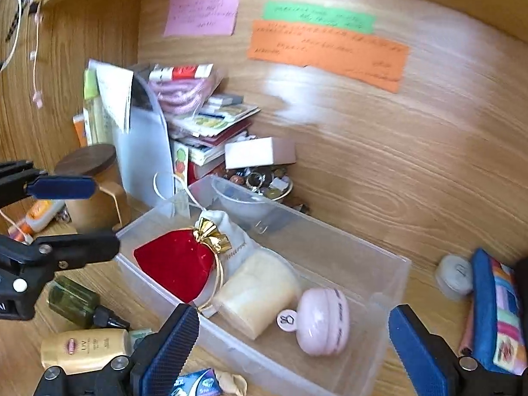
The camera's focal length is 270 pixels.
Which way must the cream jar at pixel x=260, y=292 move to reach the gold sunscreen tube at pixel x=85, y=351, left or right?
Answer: Left
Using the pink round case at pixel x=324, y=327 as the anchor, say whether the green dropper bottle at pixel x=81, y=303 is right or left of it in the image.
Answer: Left
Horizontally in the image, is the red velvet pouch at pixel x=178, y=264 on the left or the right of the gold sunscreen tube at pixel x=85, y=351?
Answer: Right
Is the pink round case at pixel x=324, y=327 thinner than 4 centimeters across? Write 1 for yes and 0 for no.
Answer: 0
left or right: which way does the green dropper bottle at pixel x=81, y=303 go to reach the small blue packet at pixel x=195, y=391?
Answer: Right
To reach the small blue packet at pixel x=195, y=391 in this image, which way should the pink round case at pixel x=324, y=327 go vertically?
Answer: Down
